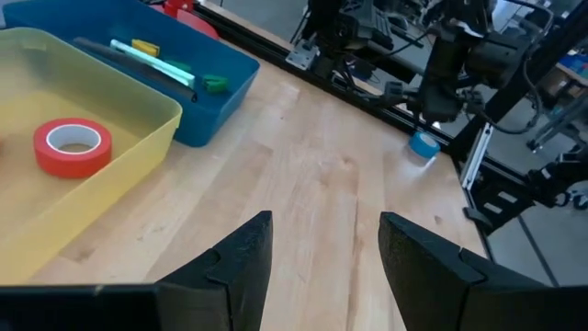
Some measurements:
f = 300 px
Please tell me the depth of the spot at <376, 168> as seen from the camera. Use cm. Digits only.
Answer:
51.8
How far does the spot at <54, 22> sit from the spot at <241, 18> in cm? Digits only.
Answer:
45.2
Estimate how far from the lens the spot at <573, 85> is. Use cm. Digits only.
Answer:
356.7
